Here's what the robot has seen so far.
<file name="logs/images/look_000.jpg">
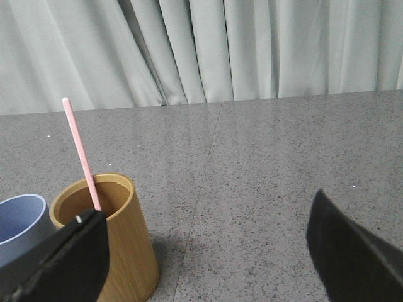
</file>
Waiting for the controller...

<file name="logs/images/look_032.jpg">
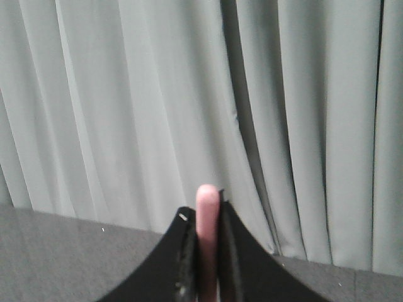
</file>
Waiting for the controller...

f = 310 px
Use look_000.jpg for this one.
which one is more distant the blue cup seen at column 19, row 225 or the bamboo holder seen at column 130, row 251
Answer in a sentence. The blue cup lies farther out.
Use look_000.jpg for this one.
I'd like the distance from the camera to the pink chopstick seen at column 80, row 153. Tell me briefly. Estimated at 29.2 centimeters.
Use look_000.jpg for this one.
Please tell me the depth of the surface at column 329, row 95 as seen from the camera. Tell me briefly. Maybe 72.8 centimeters.
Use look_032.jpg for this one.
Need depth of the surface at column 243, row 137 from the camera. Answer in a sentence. Its depth is about 62.7 centimeters.
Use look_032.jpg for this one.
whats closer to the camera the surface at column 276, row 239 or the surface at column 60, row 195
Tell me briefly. the surface at column 276, row 239
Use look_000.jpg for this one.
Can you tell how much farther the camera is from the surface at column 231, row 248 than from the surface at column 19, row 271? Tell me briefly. Around 31.8 centimeters, I think.
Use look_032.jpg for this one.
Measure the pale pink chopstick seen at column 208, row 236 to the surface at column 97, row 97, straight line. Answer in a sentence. The distance is about 72.6 centimeters.
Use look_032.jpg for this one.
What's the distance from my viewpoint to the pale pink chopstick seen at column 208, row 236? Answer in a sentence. It's 9.7 centimeters away.
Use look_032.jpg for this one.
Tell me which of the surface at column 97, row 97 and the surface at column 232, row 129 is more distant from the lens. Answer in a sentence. That would be the surface at column 97, row 97.
